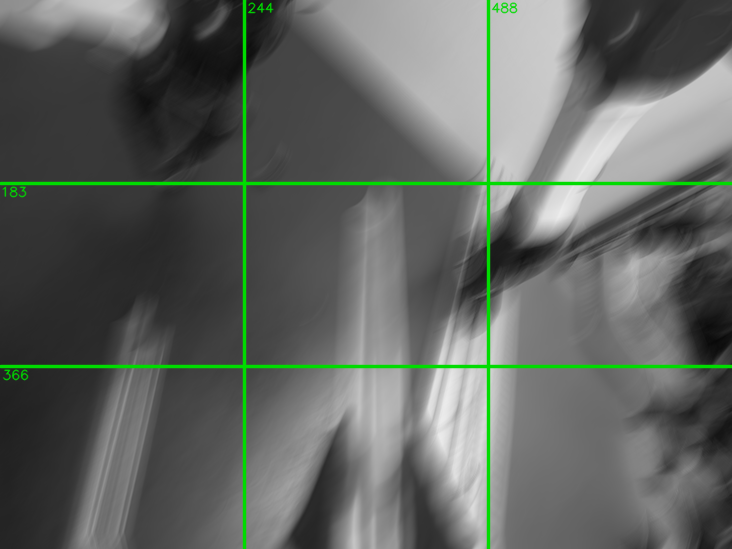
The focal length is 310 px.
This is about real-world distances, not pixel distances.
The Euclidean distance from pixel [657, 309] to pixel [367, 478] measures 93.0 cm.
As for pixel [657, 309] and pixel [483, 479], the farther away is pixel [657, 309].
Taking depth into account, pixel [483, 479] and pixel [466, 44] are 68.7 cm apart.
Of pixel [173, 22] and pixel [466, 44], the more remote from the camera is pixel [466, 44].
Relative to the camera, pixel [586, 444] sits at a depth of 49.2 cm.
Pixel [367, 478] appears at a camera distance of 7.1 cm.
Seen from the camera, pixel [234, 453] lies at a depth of 24.9 cm.
